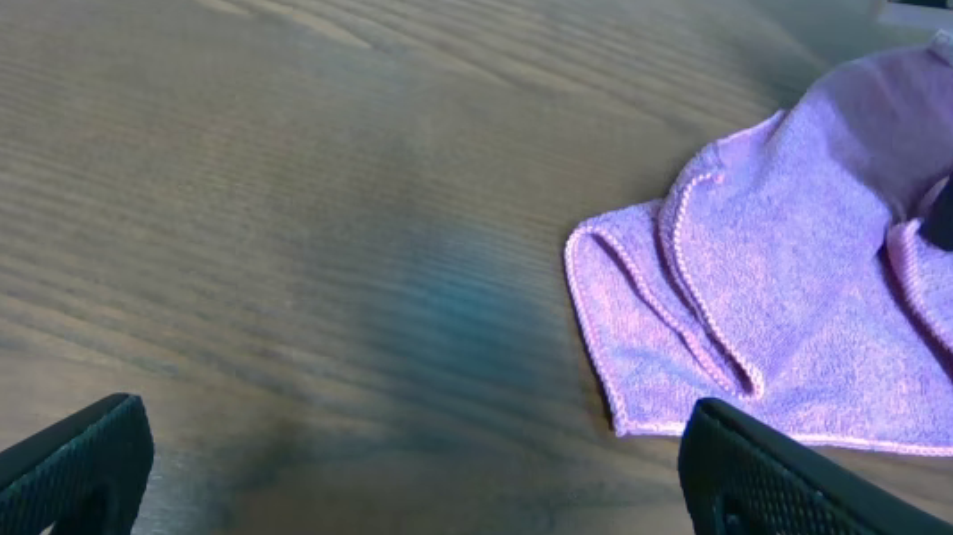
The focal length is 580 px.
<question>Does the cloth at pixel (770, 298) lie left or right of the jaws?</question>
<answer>Right.</answer>
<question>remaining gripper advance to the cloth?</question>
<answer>~14.1 cm.</answer>
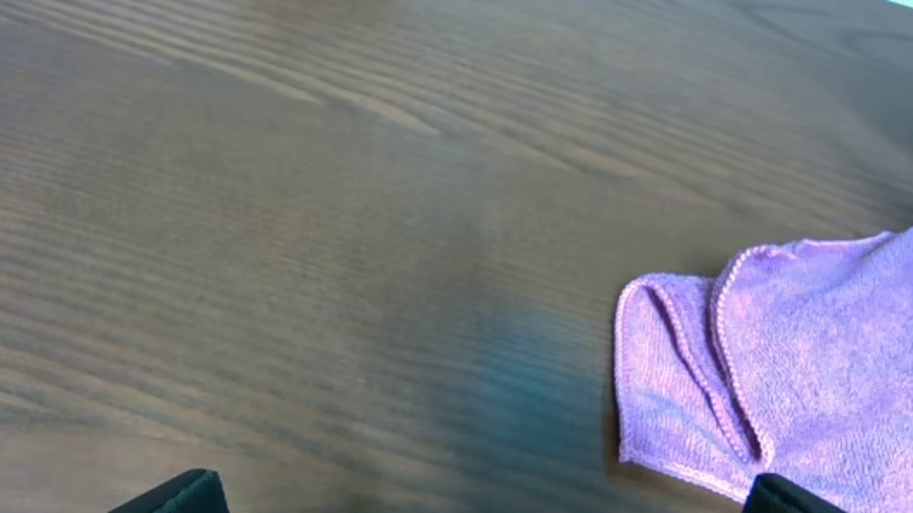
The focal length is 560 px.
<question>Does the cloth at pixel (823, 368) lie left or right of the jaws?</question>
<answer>Right.</answer>
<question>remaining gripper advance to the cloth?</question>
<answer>~14.6 cm.</answer>
